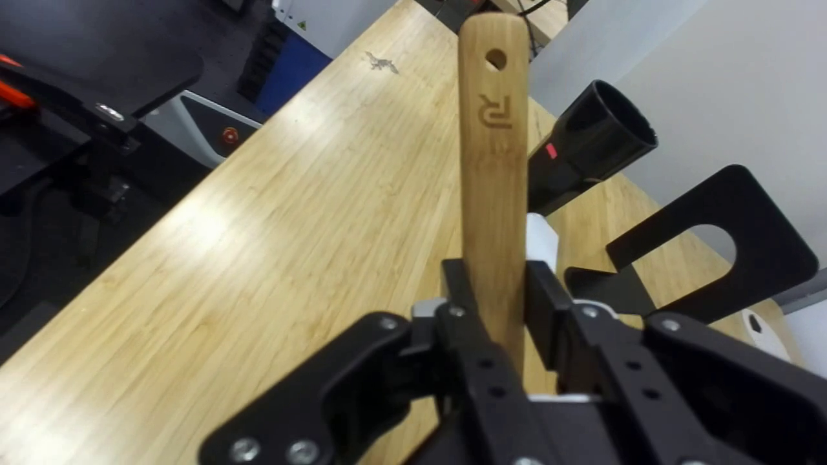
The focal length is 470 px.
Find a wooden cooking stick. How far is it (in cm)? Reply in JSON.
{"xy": [492, 33], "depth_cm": 14.8}
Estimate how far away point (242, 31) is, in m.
1.253
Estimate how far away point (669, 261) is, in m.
0.638
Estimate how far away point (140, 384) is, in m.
0.206
